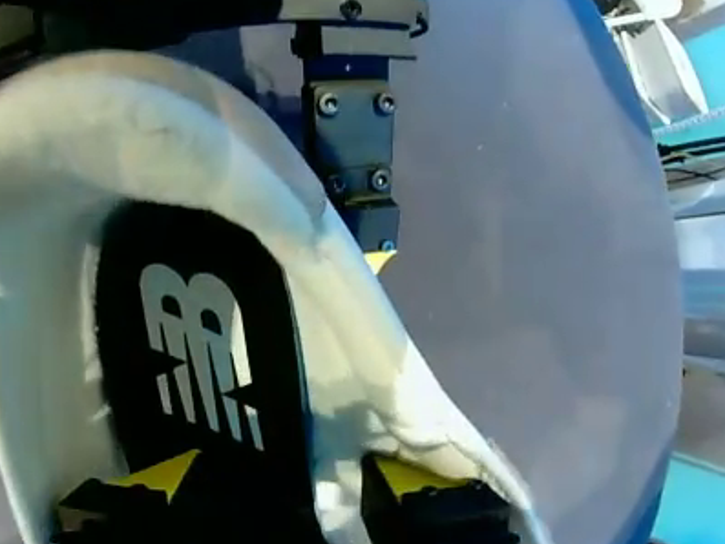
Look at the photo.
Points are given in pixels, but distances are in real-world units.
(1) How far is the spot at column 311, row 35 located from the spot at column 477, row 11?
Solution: 7.9 in
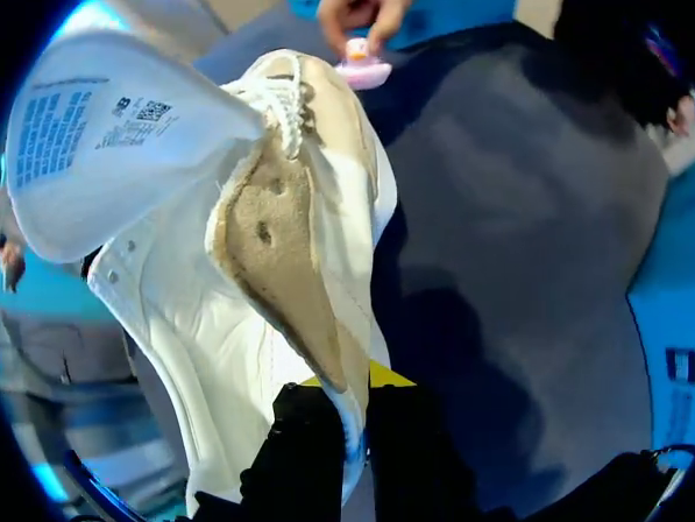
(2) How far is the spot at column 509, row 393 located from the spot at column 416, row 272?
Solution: 5.4 in
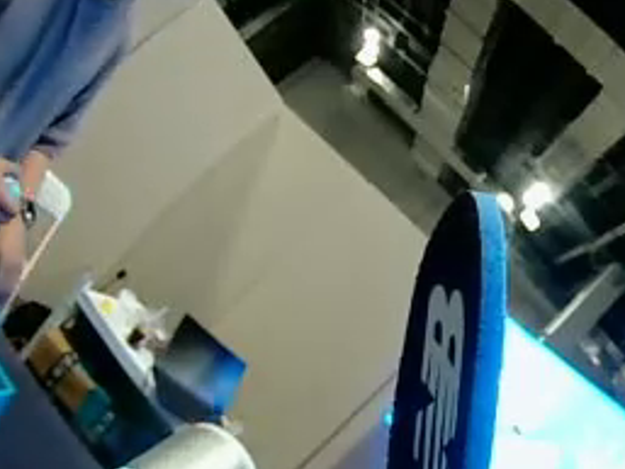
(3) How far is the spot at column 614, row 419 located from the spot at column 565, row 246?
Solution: 203.4 in
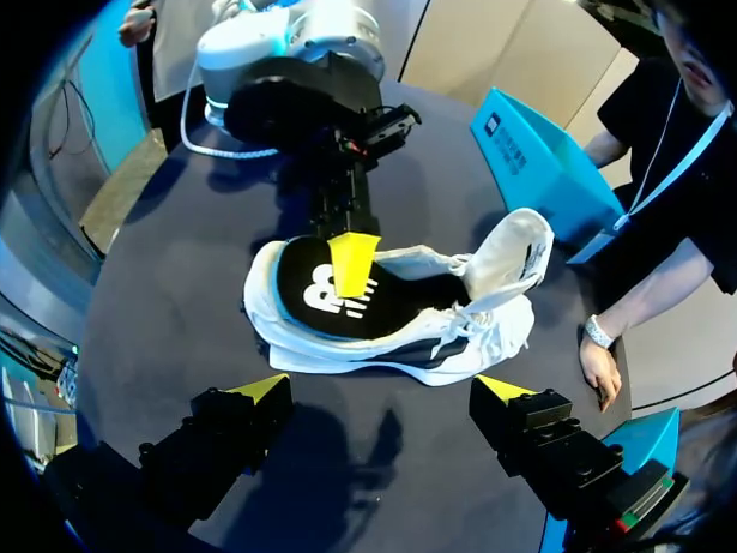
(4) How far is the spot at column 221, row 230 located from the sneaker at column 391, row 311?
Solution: 9.2 in
